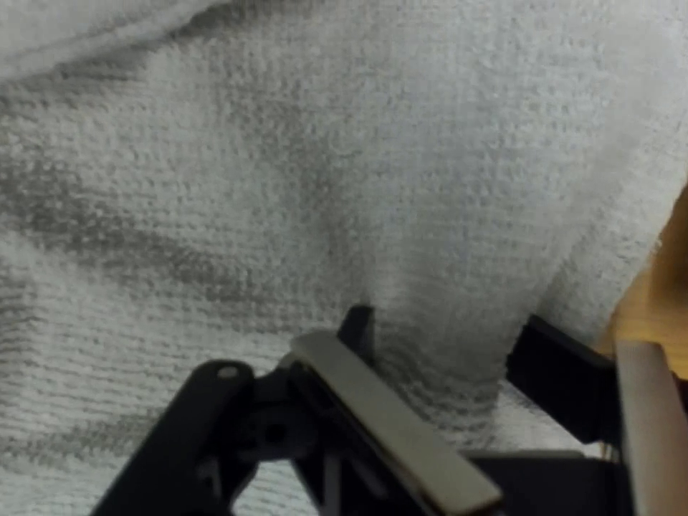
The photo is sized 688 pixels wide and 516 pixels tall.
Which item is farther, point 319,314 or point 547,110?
point 319,314

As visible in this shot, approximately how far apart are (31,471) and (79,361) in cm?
3.7

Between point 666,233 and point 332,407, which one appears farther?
point 666,233

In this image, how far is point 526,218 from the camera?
0.13 m

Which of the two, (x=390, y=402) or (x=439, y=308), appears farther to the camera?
(x=439, y=308)

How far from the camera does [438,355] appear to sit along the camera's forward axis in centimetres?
14.1

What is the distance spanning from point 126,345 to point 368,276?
0.07 meters

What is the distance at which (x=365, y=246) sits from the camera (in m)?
0.15

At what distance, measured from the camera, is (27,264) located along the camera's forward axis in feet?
0.49

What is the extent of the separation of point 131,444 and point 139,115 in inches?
3.80

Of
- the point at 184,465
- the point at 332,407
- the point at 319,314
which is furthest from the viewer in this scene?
the point at 319,314

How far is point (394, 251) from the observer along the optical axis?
14.5 cm

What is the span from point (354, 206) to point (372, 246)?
1.2 centimetres

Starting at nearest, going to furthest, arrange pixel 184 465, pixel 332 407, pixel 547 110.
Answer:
pixel 184 465
pixel 332 407
pixel 547 110

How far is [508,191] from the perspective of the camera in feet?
0.43

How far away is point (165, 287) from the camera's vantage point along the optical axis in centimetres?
15.3

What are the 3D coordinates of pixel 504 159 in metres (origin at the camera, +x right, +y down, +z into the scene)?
(0.040, -0.024, 0.131)

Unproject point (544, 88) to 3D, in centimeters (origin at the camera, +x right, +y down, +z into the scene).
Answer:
(4.9, -4.1, 12.8)

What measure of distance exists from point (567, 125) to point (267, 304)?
0.09 m

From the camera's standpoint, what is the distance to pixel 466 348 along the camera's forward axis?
0.14 metres

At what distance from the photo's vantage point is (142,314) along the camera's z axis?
6.08 inches

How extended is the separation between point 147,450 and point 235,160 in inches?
3.22

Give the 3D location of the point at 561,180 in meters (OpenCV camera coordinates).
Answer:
(0.054, -0.019, 0.130)
